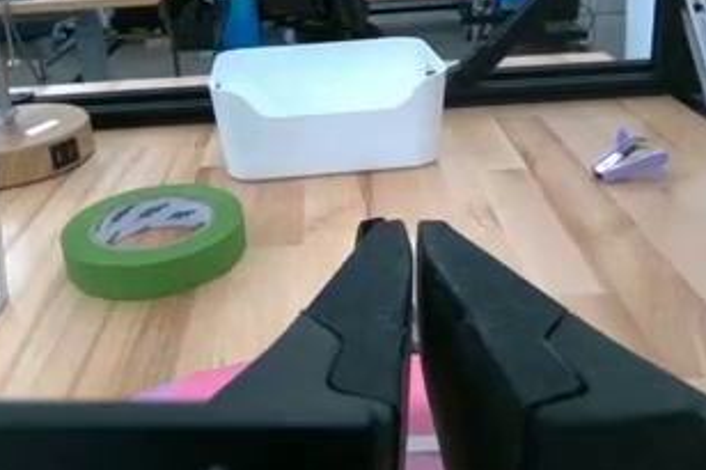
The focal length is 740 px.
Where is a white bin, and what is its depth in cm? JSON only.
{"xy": [278, 88], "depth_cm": 70.3}
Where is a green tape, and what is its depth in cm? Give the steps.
Location: (115, 271)
Opposite edges: (65, 255), (244, 229)
Apparent size = √((244 - 65)² + (255 - 229)²) = 181 px
Real size ≈ 11.2 cm
Distance from the camera = focal length · real size / apparent size = 740 · 11.2 / 181 = 45.8 cm
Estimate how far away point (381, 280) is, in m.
0.08
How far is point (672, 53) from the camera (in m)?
0.77
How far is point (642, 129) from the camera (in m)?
0.68
